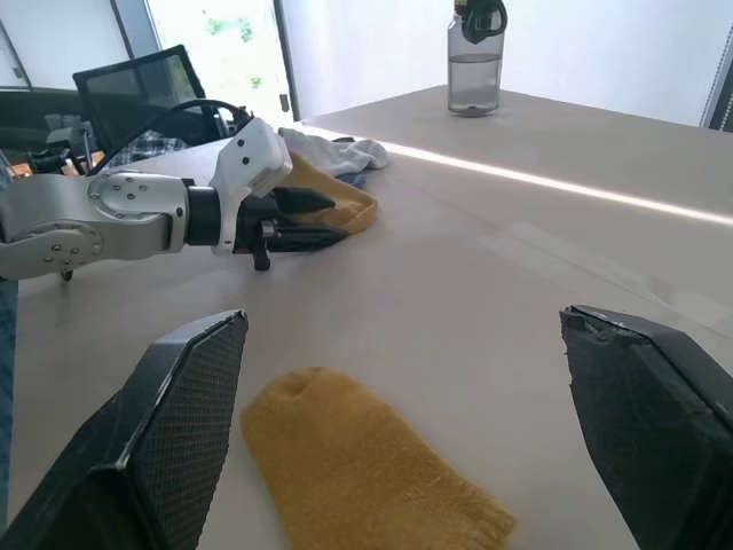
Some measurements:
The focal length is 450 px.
How far does the camera sit from point (x=580, y=344) in cm? A rough figure will do. Spell it out.
Nine centimetres
What's the straight distance from point (x=580, y=344) over to point (x=91, y=237) in cm? A rough figure will do. Spell it out.
Thirty-two centimetres
From this vantage point, how far off is point (x=101, y=228) in cm? A rough figure will do. Spell it out.
Thirty-one centimetres
Is point (x=253, y=258) less than 59 centimetres from the camera? (Y/N)
Y
Give me the range from the camera to point (x=199, y=497). Answer in cm. A rough figure will do. Spell it out.
Seven centimetres
